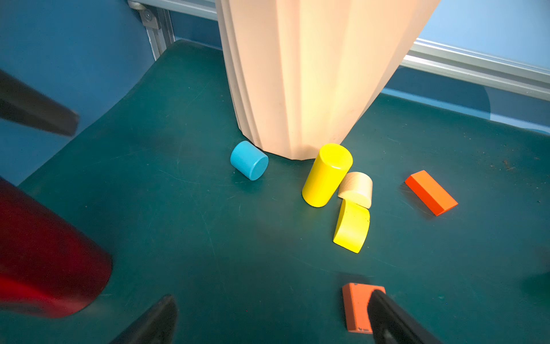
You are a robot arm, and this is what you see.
Find the distance between the orange block at [355, 307] and the red spray bottle at [44, 256]. (Unit: centimeters)
They're about 18.4 cm apart.
camera to pixel [479, 65] distance pls
(Unit: centimeters)
I'd estimate 27.4 cm.
Which one is farther, camera-wise: the red spray bottle at [44, 256] or the orange block at [355, 307]?
The orange block is the more distant one.
Which is closer to the camera if you compare pixel [482, 295] and the peach flowerpot at [312, 74]?
The closer one is the peach flowerpot at [312, 74].
